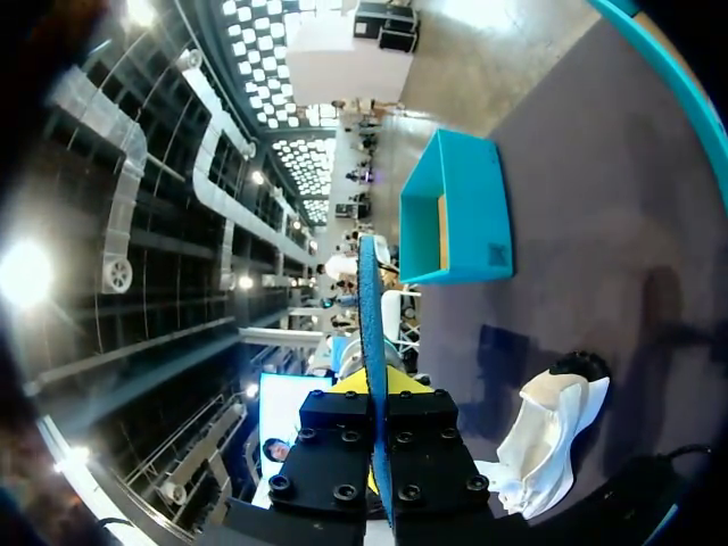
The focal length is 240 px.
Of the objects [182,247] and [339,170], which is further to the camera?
[339,170]

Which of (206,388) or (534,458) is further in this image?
(206,388)

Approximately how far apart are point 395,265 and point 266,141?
7.00 meters

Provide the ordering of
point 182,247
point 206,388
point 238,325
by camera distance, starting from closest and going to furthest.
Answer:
point 182,247
point 206,388
point 238,325

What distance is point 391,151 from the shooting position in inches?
205.27

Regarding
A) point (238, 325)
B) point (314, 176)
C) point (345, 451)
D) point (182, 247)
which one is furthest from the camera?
point (314, 176)

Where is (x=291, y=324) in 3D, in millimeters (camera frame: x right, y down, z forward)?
(-3008, 1531, 7677)

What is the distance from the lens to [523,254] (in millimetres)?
376

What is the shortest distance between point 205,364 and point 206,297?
1834mm

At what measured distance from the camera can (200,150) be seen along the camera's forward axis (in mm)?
3883

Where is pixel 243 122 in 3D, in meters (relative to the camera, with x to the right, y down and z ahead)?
(-4.033, -4.665, 5.103)

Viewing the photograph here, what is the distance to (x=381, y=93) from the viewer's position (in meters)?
4.53

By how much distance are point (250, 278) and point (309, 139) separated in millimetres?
4819

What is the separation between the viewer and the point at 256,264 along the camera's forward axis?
7096 mm

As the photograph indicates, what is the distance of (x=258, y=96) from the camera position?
4.45 m

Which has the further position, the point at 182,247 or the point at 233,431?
the point at 233,431

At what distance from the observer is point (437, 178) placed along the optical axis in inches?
24.33

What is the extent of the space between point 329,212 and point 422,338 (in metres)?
7.07

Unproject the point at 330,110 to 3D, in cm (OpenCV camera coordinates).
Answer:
(-140.6, -477.3, 544.9)

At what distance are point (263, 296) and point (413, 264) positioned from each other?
7.95 meters

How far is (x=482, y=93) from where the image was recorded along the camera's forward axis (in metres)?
1.54

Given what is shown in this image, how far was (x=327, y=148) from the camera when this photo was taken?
6.71 meters

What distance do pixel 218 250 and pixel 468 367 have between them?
23.261 feet
